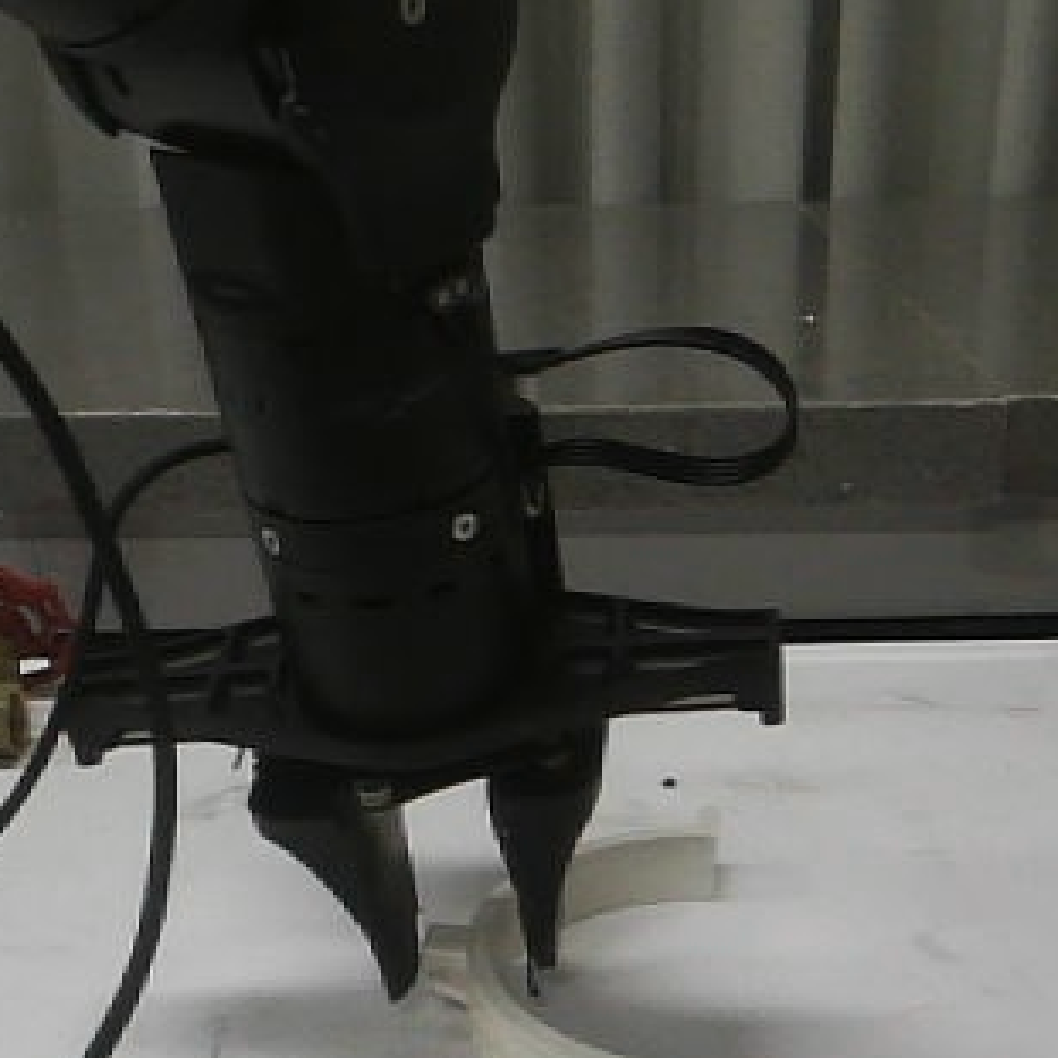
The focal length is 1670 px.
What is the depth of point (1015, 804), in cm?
53.3
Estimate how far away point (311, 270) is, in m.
0.29
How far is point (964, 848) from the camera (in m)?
0.51
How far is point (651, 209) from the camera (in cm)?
122.9
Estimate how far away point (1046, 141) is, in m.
1.25
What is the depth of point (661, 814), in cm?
53.3
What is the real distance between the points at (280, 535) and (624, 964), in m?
0.17
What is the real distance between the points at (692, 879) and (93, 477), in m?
0.29
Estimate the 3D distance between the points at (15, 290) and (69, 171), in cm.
11.3
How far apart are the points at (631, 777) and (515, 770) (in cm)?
19.9
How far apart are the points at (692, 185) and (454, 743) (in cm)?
102.4
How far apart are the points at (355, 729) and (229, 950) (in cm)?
13.0
